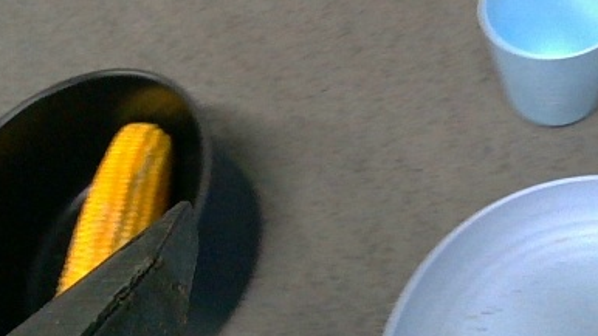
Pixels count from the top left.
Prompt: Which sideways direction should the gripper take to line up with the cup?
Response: Right

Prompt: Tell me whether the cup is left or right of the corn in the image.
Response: Right

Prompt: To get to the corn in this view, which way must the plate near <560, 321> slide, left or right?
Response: Left

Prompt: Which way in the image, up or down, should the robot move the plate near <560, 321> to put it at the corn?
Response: Up

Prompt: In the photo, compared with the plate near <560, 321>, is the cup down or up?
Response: Up

